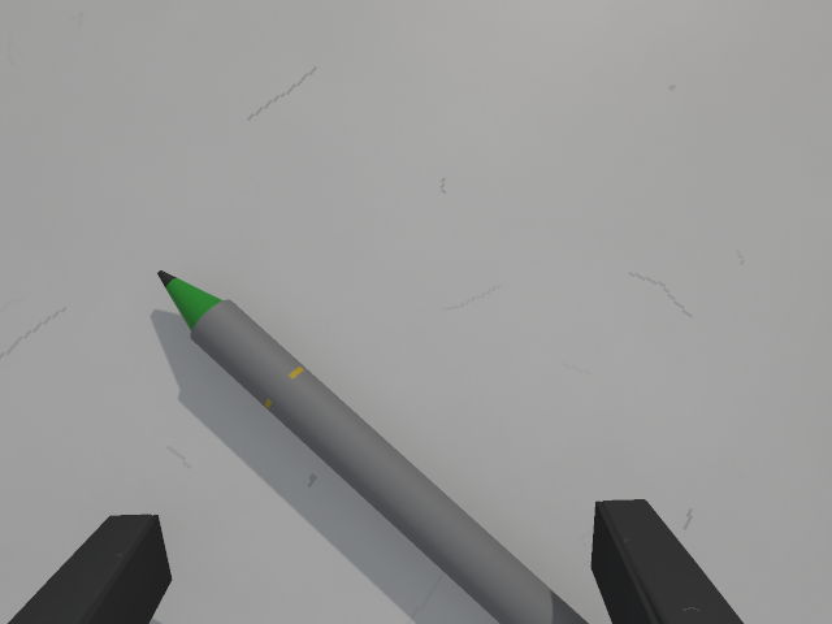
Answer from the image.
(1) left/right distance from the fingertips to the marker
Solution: Something like 0.2 centimeters to the left.
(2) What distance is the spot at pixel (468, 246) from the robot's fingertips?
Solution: roughly 6.7 centimeters
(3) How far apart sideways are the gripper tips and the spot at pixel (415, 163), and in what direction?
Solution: 0.7 centimeters to the right to line up with the spot at pixel (415, 163).
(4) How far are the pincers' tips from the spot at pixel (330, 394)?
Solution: roughly 3.0 centimeters
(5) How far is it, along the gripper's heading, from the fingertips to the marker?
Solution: About 0.9 centimeters.
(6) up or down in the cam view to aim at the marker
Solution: Camera frame says up.
